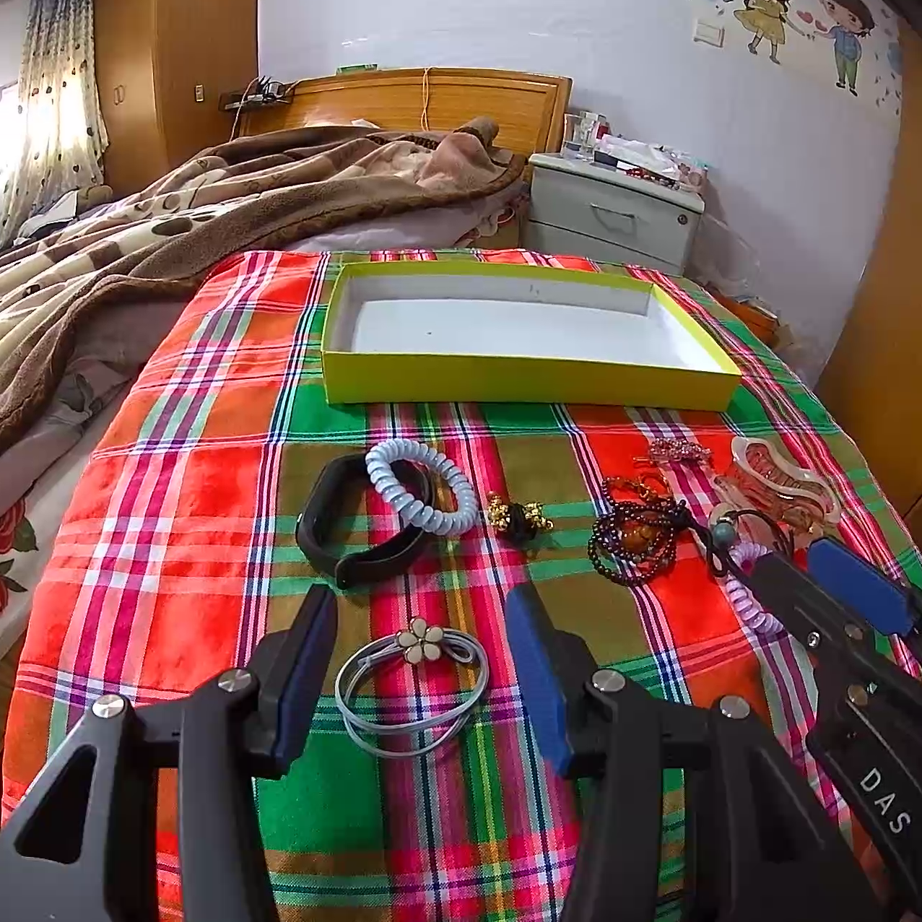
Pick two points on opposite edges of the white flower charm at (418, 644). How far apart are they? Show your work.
Real size ≈ 1.6 cm
Opposite edges: (416, 664), (422, 618)
Size in the image = √((422 − 416)² + (664 − 618)²) = 46 px
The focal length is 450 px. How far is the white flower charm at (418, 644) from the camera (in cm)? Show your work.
Depth = focal length × real size ÷ size in the image = 450 × 1.6 ÷ 46 = 15.7 cm
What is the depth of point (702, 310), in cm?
38.5
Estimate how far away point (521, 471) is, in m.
0.216
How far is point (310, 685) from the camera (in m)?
0.088
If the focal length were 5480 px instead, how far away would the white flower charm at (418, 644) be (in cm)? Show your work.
Depth = focal length × real size ÷ size in the image = 5480 × 1.6 ÷ 46 = 190.6 cm
